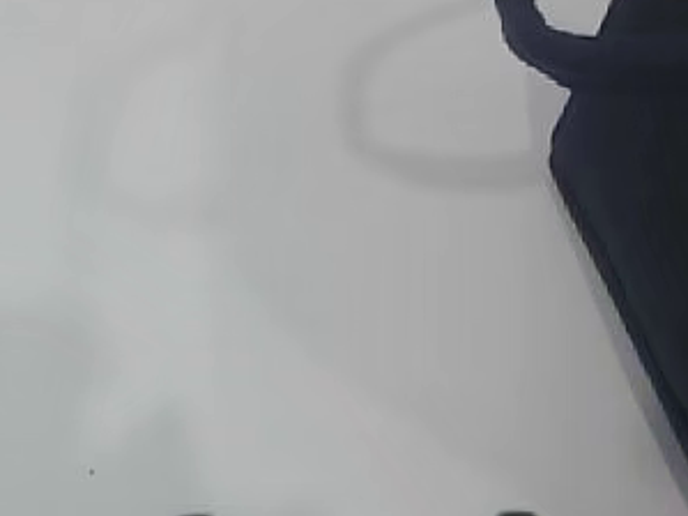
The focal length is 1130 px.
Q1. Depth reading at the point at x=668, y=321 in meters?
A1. I'd estimate 0.387 m.

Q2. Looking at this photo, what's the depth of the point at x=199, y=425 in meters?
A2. About 0.401 m.

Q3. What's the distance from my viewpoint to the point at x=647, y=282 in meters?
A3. 0.399 m from the camera.

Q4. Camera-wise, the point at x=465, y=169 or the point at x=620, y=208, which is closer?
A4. The point at x=620, y=208 is in front.

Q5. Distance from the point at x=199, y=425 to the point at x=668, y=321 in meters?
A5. Somewhere around 0.167 m.

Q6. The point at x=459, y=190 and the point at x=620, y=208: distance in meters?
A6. It comes to 0.082 m.

